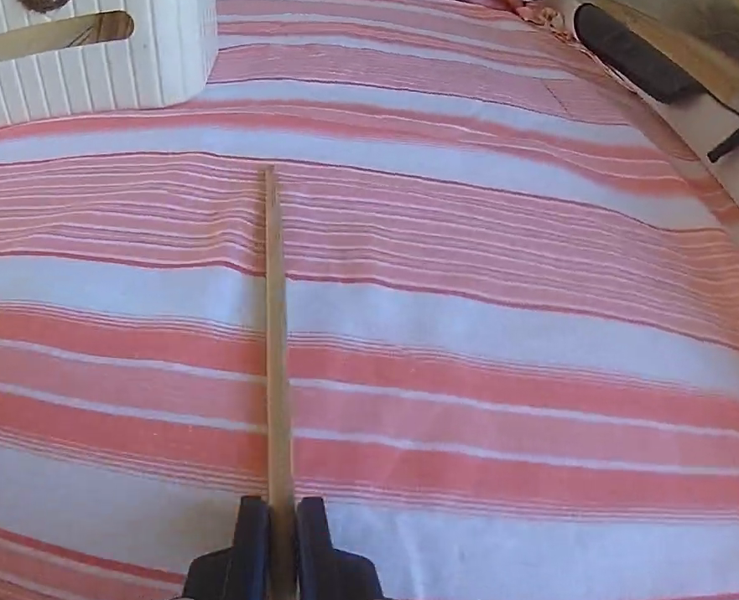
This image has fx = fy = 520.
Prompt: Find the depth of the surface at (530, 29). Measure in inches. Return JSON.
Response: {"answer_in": 20.9}

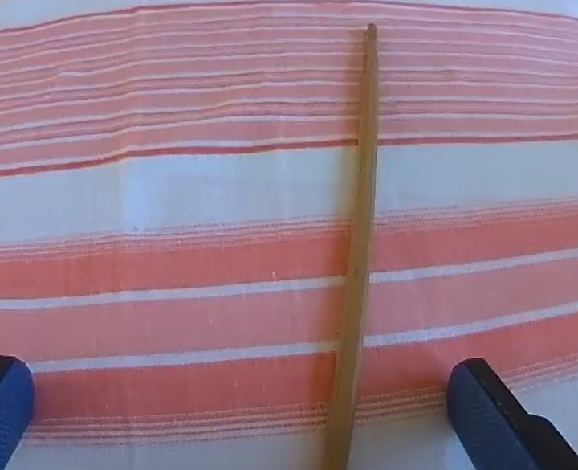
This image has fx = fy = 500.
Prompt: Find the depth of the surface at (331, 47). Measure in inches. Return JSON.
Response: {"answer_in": 6.9}

